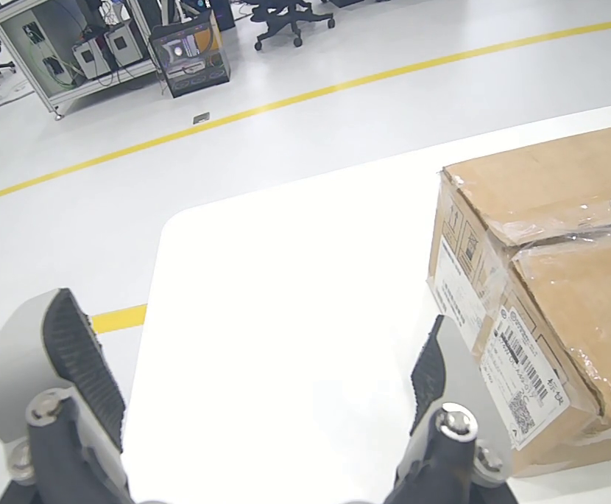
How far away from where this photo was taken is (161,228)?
165.9 centimetres

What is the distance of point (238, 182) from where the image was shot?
182.1cm

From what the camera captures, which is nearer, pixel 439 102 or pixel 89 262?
pixel 89 262

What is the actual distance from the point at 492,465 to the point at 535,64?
2544 millimetres

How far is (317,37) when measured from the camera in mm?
3011

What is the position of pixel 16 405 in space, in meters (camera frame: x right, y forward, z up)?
(-0.068, 0.069, -0.035)

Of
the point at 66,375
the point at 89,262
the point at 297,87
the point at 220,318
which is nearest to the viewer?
the point at 66,375

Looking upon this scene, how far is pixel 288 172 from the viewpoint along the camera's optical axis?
180.5 centimetres

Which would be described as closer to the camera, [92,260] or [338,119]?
[92,260]

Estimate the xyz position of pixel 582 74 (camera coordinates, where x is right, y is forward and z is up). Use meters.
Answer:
(1.368, 1.942, 0.877)

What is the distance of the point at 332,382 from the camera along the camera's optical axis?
0.38 meters

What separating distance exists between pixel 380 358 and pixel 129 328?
3.752 ft

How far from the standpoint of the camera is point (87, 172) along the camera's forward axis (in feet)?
7.27

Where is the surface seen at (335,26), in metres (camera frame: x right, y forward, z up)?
(0.232, 3.117, 1.823)

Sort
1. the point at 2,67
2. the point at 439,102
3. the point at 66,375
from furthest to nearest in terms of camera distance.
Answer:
the point at 2,67, the point at 439,102, the point at 66,375

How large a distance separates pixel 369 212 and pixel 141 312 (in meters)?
1.07

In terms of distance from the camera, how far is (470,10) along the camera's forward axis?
2777mm

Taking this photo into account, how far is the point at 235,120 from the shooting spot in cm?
229.3

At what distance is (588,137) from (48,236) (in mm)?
2197

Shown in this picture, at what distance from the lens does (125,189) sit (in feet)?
6.48

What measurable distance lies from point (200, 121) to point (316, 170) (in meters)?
1.08

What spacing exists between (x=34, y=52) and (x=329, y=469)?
3758mm
